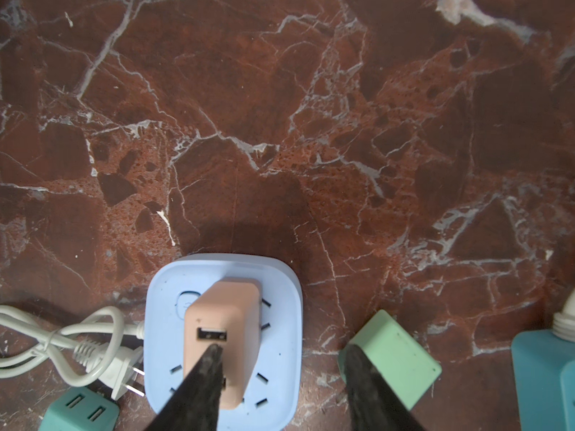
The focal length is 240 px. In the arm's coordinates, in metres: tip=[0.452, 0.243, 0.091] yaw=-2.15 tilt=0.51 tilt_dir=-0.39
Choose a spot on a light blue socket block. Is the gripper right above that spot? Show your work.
Light blue socket block: at (280, 295)
Going straight down, the gripper lands at: (286, 310)
Gap right in the image ≈ -0.004 m
Gap up in the image ≈ 0.008 m
Image right, in the arm's axes = (cos(yaw), sin(yaw)) = (cos(-2.15), sin(-2.15)) = (-0.547, -0.837)
Image up, in the arm's axes = (-sin(yaw), cos(yaw)) = (0.837, -0.547)
Move = gap right × image right + gap up × image up = -0.004 × (-0.547, -0.837) + 0.008 × (0.837, -0.547) = (0.009, -0.001) m
New position = tip + move = (0.452, 0.243) + (0.009, -0.001) = (0.461, 0.242) m
Distance to move = √(0.009² + (-0.001)²) = 0.009 m
Lined up (within 0.02 m)? 0.009 < 0.02, so yes
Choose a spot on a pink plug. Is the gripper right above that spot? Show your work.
Pink plug: at (222, 336)
Going straight down, the gripper lands at: (286, 310)
Gap right in the image ≈ -0.023 m
Gap up in the image ≈ 0.004 m
Image right, in the arm's axes = (cos(yaw), sin(yaw)) = (cos(-2.15), sin(-2.15)) = (-0.547, -0.837)
Image up, in the arm's axes = (-sin(yaw), cos(yaw)) = (0.837, -0.547)
Move = gap right × image right + gap up × image up = -0.023 × (-0.547, -0.837) + 0.004 × (0.837, -0.547) = (0.016, 0.017) m
New position = tip + move = (0.452, 0.243) + (0.016, 0.017) = (0.468, 0.260) m
Distance to move = √(0.016² + 0.017²) = 0.023 m
Lined up (within 0.02 m)? 0.023 ≥ 0.02, so no
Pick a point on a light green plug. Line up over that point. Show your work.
Light green plug: at (398, 364)
Going straight down, the gripper lands at: (286, 310)
Gap right in the image ≈ 0.065 m
Gap up in the image ≈ -0.029 m
Image right, in the arm's axes = (cos(yaw), sin(yaw)) = (cos(-2.15), sin(-2.15)) = (-0.547, -0.837)
Image up, in the arm's axes = (-sin(yaw), cos(yaw)) = (0.837, -0.547)
Move = gap right × image right + gap up × image up = 0.065 × (-0.547, -0.837) + (-0.029) × (0.837, -0.547) = (-0.060, -0.039) m
New position = tip + move = (0.452, 0.243) + (-0.060, -0.039) = (0.392, 0.204) m
Distance to move = √((-0.060)² + (-0.039)²) = 0.072 m
Lined up to begin with (within 0.02 m)? 0.072 ≥ 0.02, so no
